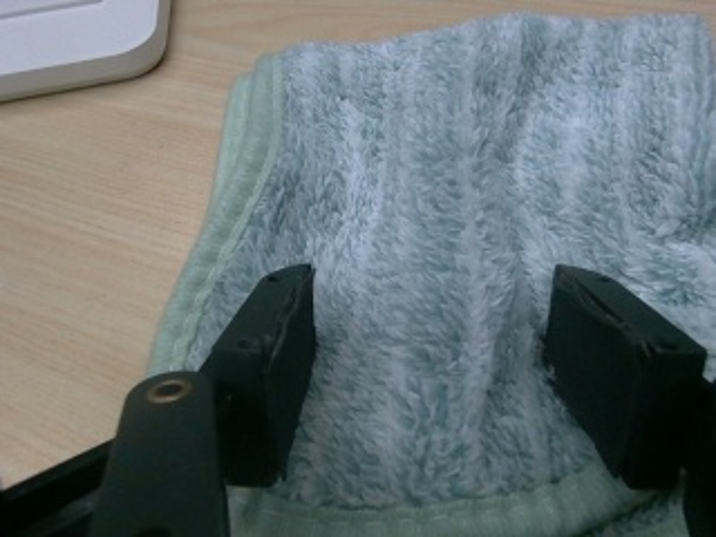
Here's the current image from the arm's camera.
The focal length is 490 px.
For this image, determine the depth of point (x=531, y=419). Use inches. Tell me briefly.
3.4 inches or so.
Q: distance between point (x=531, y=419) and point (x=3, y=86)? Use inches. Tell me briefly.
Estimated: 8.4 inches.
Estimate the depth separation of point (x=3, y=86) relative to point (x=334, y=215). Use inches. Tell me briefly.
That's about 2.6 inches.
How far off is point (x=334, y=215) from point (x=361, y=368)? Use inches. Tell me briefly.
Around 1.7 inches, point to point.
